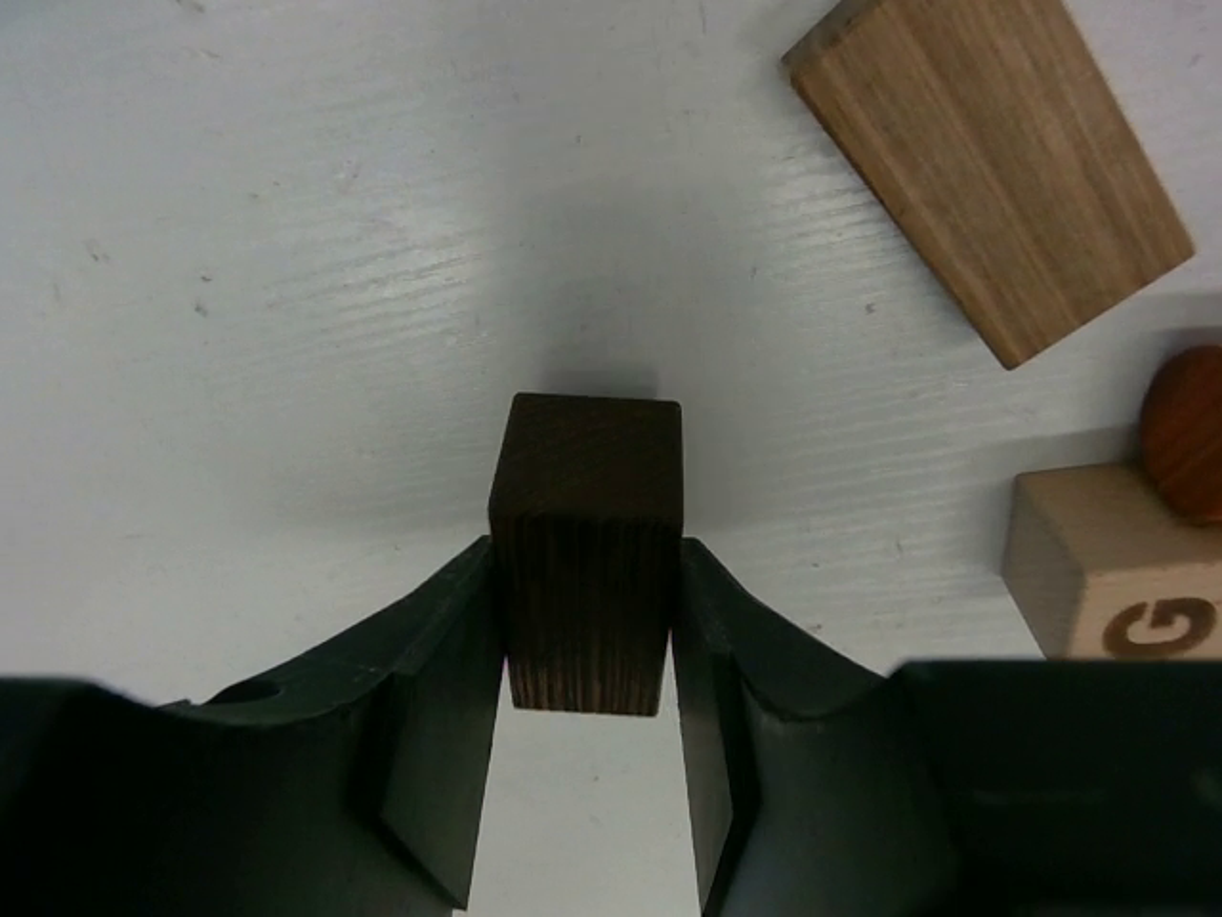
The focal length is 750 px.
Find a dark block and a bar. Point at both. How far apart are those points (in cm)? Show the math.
Dark block: pixel (589, 480), depth ≈ 12.0 cm
Bar: pixel (984, 161), depth ≈ 10.1 cm
Difference across the image ≈ 7.1 cm
Depth difference = 12.0 - 10.1 = 1.9 cm
Distance = √(difference across the image² + depth difference²) = √(7.1² + 1.9²) = 7.3 cm
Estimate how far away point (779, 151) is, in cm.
11.5
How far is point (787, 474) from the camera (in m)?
0.150
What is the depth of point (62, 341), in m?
0.139
